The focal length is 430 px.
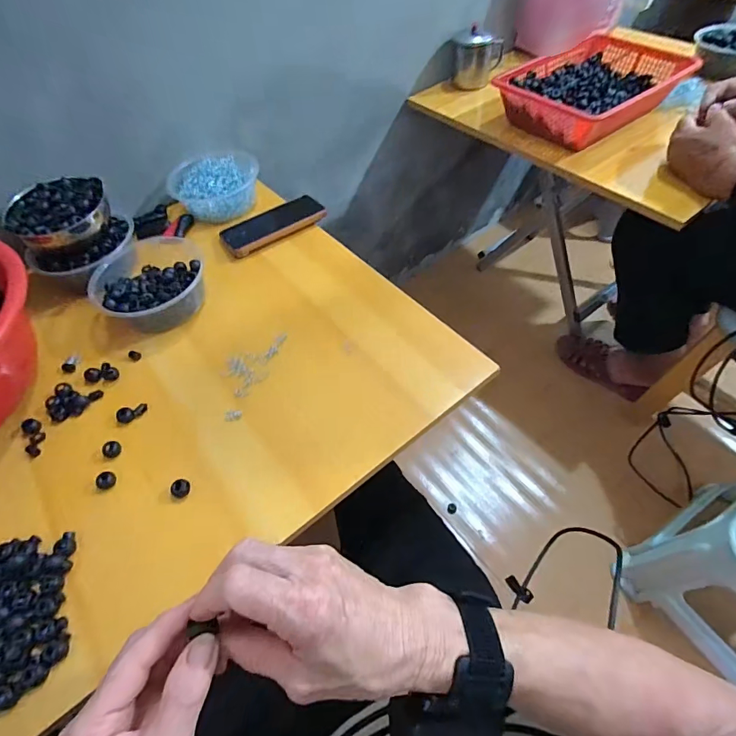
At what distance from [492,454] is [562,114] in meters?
0.672

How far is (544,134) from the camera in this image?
2.462 ft

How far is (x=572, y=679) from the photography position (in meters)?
0.248

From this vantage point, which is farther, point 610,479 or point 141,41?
point 610,479

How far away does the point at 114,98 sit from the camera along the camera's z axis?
647 millimetres

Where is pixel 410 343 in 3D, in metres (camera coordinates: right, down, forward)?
(0.051, -0.029, 0.512)

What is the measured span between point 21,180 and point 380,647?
778 millimetres

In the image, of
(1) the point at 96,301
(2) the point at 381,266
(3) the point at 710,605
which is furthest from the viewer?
(2) the point at 381,266

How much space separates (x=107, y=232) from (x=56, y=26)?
259 mm

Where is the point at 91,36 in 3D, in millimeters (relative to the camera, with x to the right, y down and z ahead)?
(-382, -458, 590)

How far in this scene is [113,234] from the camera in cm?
62.0

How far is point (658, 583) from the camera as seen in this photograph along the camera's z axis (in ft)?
2.301

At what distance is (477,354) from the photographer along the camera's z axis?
0.490m

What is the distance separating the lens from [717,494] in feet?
2.494

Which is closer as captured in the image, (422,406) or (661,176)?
(422,406)

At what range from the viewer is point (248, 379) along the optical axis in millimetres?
500

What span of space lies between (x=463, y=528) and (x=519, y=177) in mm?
1084

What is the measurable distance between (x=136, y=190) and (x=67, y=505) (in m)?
0.550

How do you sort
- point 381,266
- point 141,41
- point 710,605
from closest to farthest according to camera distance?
1. point 141,41
2. point 710,605
3. point 381,266

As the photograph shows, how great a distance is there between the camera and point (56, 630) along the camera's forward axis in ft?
1.170

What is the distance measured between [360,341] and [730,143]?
0.606 m

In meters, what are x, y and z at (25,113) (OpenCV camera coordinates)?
(-0.461, -0.343, 0.576)

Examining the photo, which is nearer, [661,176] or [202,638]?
[202,638]
